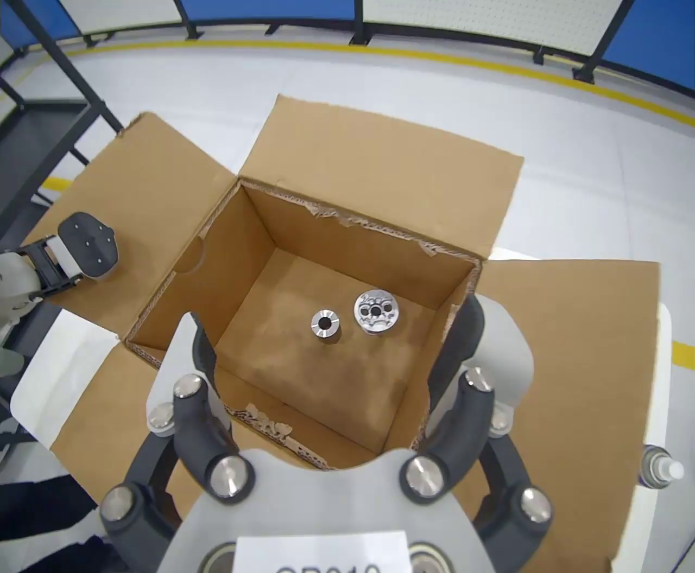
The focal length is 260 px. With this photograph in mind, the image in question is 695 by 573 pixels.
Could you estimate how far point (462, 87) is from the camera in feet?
5.111

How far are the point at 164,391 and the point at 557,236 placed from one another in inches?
59.35

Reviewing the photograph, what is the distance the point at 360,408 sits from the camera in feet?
1.169

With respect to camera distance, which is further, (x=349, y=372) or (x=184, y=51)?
(x=184, y=51)

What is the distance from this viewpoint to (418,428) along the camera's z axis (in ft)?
0.749

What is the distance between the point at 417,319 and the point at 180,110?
213.5 centimetres

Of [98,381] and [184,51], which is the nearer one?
[98,381]

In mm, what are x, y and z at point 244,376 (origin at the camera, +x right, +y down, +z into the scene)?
(-139, 126, 389)

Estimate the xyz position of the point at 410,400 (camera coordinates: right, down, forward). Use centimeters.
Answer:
(8.0, 12.6, 30.3)

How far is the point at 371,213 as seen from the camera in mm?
281

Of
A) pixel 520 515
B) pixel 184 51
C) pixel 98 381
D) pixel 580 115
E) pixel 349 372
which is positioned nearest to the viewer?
pixel 520 515

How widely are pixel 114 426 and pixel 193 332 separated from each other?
0.761 ft

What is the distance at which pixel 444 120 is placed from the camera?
1.471 meters

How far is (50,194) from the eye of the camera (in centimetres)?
143.2

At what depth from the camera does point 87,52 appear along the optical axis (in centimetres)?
210.7

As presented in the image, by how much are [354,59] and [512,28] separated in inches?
40.18

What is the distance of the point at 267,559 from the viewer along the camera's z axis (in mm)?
47

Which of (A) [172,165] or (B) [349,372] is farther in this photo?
(B) [349,372]

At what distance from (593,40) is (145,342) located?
2.604 m

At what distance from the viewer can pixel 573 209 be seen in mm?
1191

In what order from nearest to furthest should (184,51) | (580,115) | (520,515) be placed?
(520,515)
(580,115)
(184,51)

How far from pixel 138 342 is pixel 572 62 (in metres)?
2.724

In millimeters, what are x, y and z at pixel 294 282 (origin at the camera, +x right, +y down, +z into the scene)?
(-76, -10, 435)
